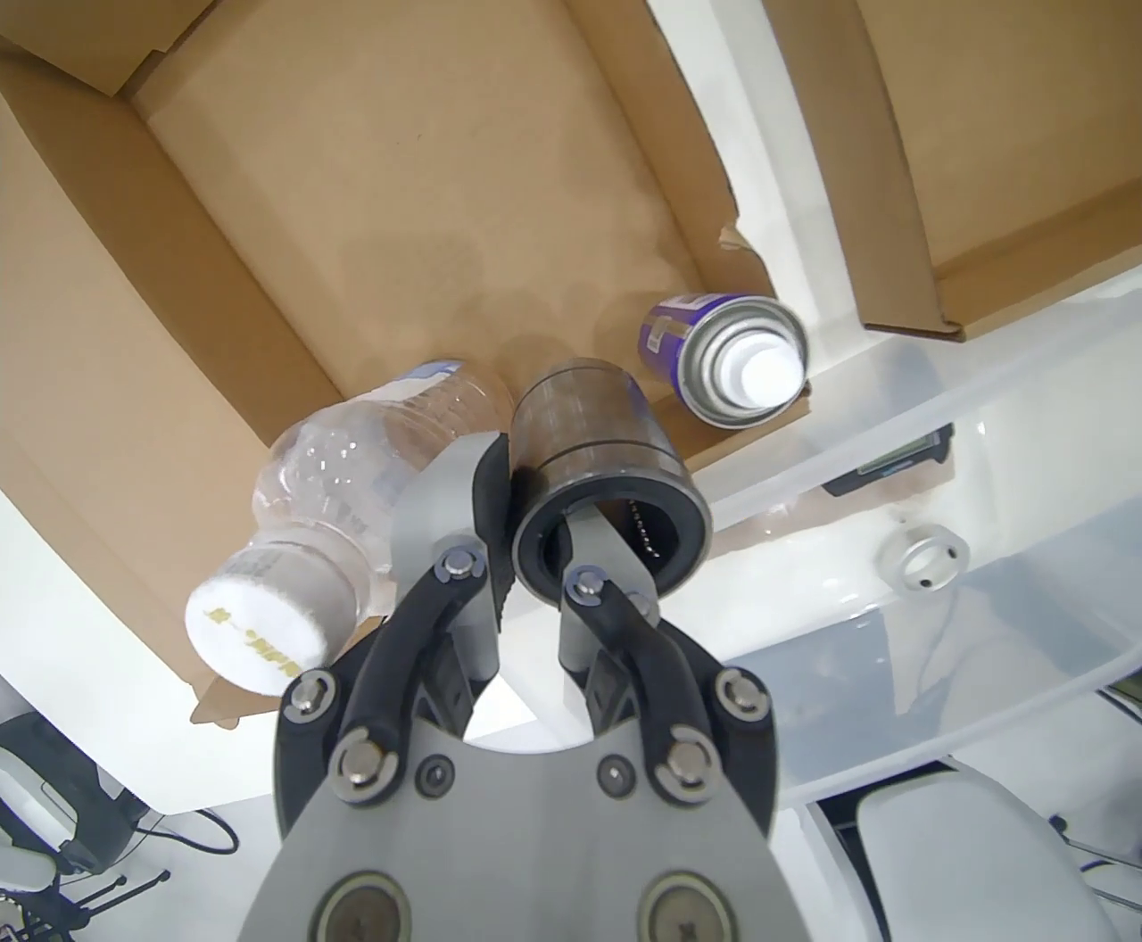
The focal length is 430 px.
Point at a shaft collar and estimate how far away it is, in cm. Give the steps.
Location: (922, 557)
Edges: (875, 568), (968, 549)
Apparent size = sqrt((968 - 875)^2 + (568 - 549)^2) = 95 px
Real size ≈ 5.4 cm
Depth = focal length * real size / apparent size = 430 * 5.4 / 95 = 24.4 cm
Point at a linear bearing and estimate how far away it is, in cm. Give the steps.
Location: (587, 431)
Edges: (511, 484), (690, 473)
Apparent size = sqrt((690 - 511)^2 + (484 - 473)^2) = 179 px
Real size ≈ 5.0 cm
Depth = focal length * real size / apparent size = 430 * 5.0 / 179 = 12.0 cm
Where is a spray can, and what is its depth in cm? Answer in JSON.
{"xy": [729, 359], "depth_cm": 12.7}
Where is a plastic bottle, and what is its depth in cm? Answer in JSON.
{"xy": [356, 473], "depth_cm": 11.3}
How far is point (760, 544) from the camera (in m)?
0.271
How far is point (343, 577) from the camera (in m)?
0.090
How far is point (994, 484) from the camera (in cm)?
24.6
